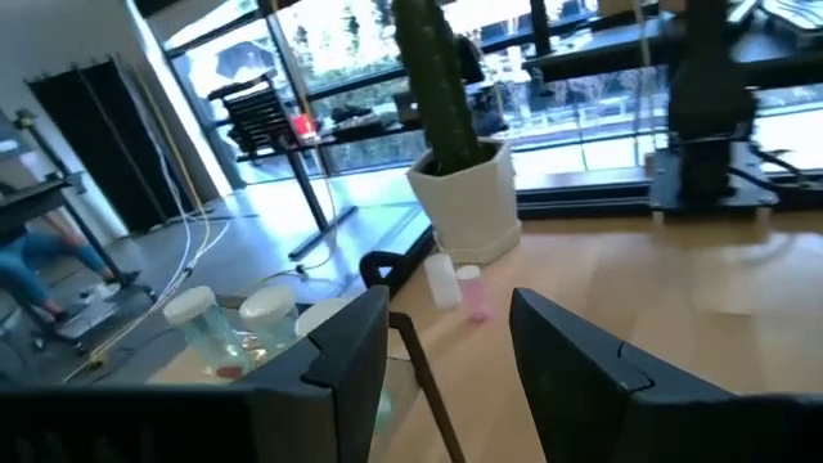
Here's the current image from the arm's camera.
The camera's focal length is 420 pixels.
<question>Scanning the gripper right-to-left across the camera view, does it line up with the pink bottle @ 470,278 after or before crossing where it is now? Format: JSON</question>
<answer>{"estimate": "before"}</answer>
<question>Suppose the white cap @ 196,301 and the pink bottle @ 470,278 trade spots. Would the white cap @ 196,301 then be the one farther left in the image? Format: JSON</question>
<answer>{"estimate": "no"}</answer>
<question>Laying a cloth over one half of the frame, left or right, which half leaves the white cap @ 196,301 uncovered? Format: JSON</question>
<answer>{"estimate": "right"}</answer>
